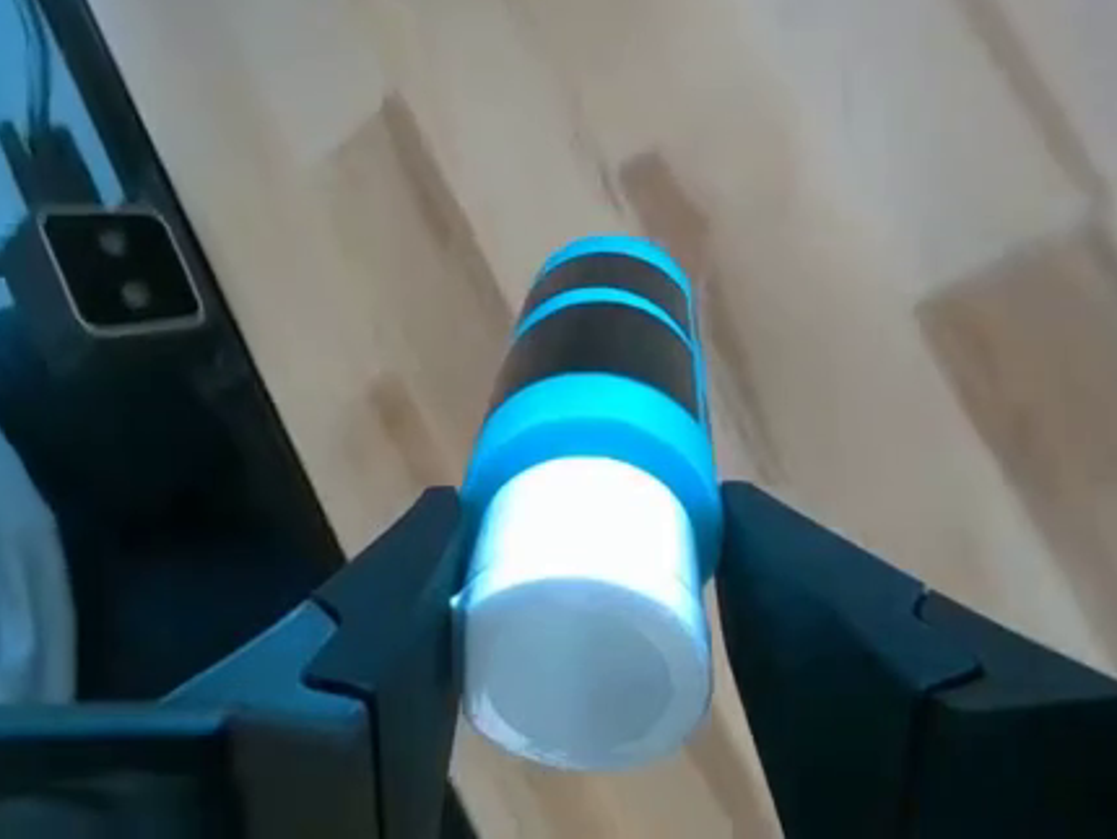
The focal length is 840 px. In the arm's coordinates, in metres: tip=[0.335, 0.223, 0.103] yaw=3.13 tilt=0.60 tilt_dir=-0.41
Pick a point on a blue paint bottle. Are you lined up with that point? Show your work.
Blue paint bottle: at (588, 466)
Going straight down, the gripper lands at: (601, 515)
Offset right in the image ≈ 0.005 m
Offset up in the image ≈ 0.010 m
Image right, in the arm's axes = (cos(yaw), sin(yaw)) = (cos(3.13), sin(3.13)) = (-1.000, 0.012)
Image up, in the arm's axes = (-sin(yaw), cos(yaw)) = (-0.012, -1.000)
Move = offset right * image right + offset up * image up = 0.005 * (-1.000, 0.012) + 0.010 * (-0.012, -1.000) = (-0.005, -0.010) m
New position = tip + move = (0.335, 0.223) + (-0.005, -0.010) = (0.330, 0.213) m
Length of the move = sqrt((-0.005)^2 + (-0.010)^2) = 0.011 m
Lined up (within 0.02 m)? 0.011 < 0.02, so yes
